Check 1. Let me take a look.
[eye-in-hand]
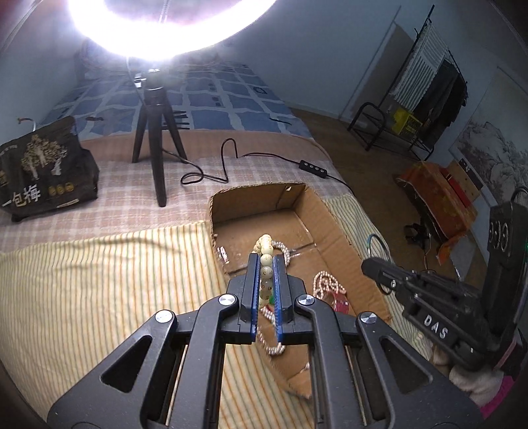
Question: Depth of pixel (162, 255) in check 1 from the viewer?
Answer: ~23.7 cm

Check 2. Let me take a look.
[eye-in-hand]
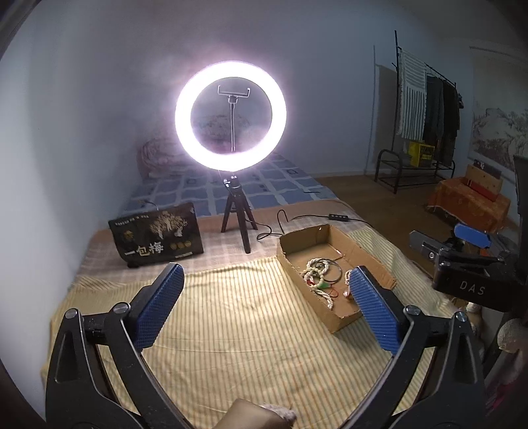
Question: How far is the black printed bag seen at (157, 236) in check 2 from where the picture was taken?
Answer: ~46.0 cm

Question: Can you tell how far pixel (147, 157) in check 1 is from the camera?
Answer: ~34.1 cm

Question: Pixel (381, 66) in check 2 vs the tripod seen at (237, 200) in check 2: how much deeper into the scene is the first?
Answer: ~106.1 cm

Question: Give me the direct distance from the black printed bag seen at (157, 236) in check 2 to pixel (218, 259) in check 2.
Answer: ~16.9 cm

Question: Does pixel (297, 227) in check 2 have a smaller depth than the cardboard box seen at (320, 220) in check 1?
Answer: Nope

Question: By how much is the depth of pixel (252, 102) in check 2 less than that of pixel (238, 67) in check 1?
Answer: 63.9 cm

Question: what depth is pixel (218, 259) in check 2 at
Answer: ~50.2 cm

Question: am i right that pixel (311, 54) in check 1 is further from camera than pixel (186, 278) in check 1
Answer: Yep

